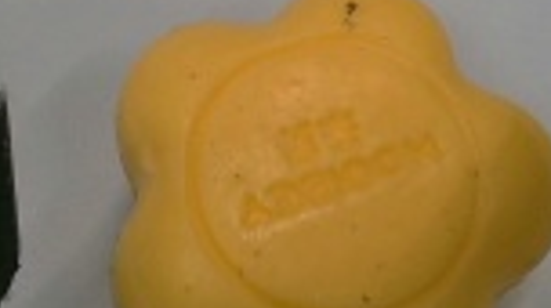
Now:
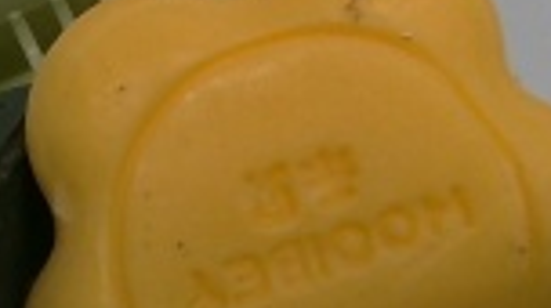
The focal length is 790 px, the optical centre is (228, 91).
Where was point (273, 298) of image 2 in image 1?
moved
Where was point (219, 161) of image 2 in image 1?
moved
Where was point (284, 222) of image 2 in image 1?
moved
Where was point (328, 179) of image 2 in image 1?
moved
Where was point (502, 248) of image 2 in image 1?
moved
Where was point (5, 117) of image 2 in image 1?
on the gripper
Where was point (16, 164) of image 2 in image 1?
on the gripper
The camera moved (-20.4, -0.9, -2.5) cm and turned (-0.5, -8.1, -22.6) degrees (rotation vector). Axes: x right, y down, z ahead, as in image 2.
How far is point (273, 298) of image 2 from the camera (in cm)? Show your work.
In image 1: it moved, so can't triangulate
Estimated depth ≈ 6.5 cm
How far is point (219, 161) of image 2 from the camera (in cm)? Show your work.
In image 1: it moved, so can't triangulate
Estimated depth ≈ 6.7 cm
